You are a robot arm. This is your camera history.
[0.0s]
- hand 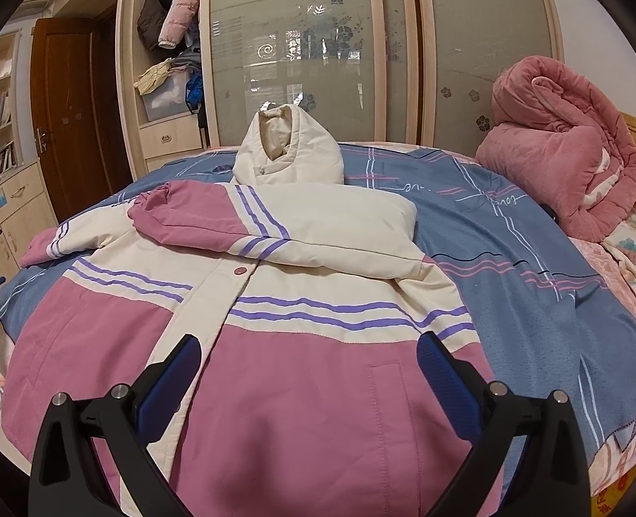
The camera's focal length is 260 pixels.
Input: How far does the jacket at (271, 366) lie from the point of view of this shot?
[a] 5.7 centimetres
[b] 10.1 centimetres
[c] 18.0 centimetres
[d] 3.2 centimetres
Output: c
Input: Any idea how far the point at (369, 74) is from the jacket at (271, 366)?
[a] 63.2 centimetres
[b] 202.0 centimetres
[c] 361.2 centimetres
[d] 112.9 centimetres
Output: d
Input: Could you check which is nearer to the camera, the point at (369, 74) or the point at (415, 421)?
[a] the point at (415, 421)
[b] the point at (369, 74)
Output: a
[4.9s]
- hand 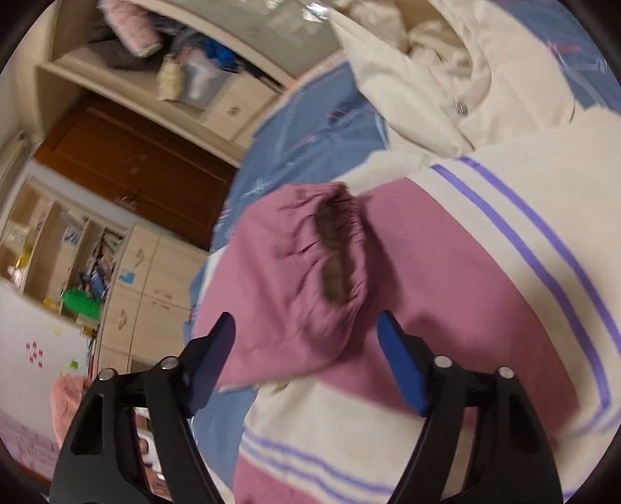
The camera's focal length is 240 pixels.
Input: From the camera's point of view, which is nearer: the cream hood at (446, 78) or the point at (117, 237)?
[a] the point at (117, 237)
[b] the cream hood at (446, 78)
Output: b
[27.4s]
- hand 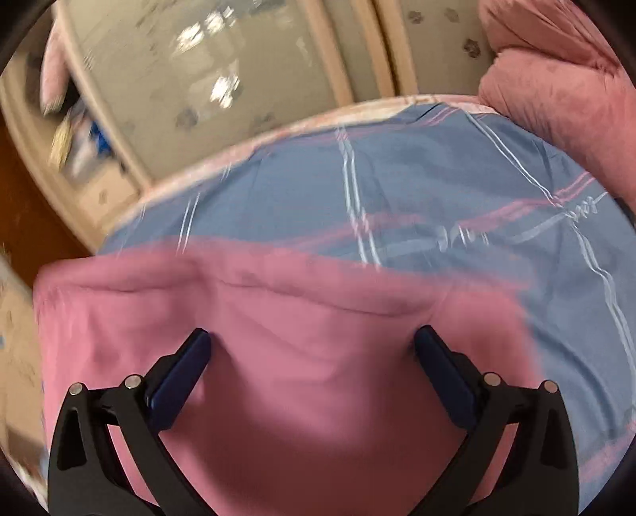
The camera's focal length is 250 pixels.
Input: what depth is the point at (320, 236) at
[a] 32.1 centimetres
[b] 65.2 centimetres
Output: a
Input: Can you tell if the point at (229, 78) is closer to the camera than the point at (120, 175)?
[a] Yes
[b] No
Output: a
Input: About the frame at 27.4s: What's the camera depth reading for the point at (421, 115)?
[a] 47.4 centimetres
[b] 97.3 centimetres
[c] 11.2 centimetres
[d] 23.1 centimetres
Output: a
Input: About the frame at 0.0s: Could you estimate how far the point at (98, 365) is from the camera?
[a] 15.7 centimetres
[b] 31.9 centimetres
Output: a
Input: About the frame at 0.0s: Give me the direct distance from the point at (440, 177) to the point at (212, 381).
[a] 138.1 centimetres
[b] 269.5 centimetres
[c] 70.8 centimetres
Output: c
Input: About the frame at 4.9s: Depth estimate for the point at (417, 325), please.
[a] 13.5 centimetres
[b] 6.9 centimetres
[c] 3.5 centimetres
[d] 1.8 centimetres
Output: a
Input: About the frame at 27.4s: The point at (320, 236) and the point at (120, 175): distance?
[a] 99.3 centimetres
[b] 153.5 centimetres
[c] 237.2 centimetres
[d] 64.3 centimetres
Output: a
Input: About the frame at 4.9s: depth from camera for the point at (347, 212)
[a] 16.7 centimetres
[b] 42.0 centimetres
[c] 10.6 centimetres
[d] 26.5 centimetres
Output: a
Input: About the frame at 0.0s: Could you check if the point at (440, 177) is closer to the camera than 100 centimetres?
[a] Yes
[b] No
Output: a
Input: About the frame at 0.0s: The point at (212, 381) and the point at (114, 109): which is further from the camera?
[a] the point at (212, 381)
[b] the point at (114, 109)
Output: b
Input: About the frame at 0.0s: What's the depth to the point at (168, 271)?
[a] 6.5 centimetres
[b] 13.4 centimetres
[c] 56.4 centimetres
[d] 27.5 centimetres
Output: d
